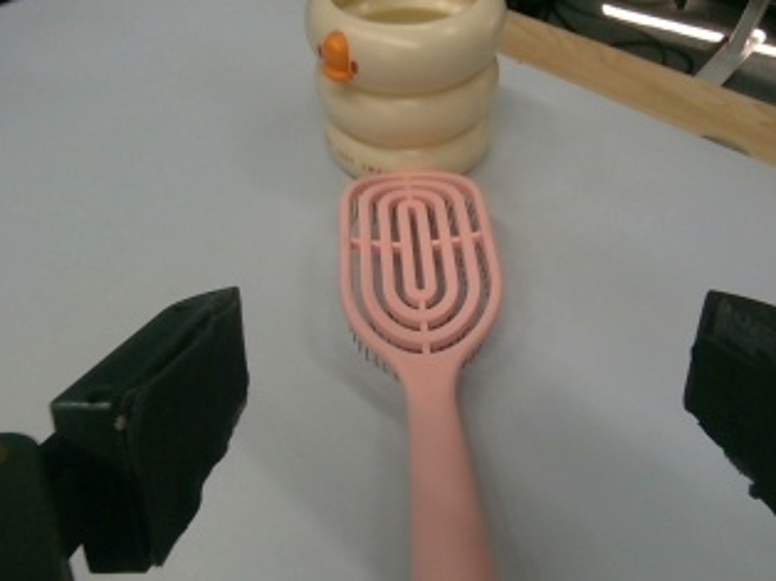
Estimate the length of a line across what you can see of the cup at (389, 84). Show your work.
True span ≈ 9.4 cm
Edges: (320, 84), (497, 84)
Span in the image = 497 - 320 = 177 px
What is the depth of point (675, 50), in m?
1.532
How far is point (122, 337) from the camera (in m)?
0.262
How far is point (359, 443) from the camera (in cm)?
23.0
